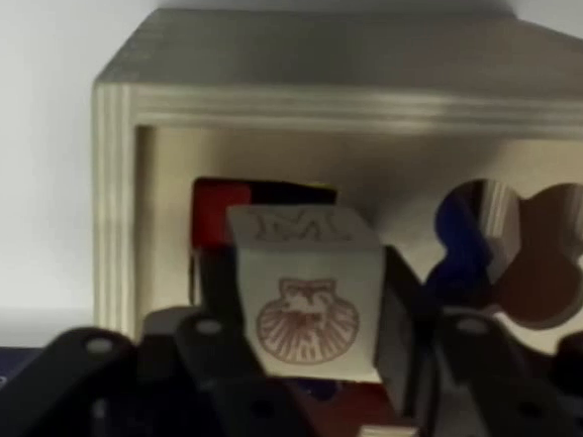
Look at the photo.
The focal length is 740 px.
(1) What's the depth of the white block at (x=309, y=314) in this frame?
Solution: 15.7 cm
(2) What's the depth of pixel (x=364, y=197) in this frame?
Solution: 18.0 cm
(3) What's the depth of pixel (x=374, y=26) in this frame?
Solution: 25.6 cm
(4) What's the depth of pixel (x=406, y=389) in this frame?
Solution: 14.4 cm
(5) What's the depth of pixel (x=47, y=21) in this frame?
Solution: 28.1 cm
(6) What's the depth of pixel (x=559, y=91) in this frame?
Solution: 17.1 cm
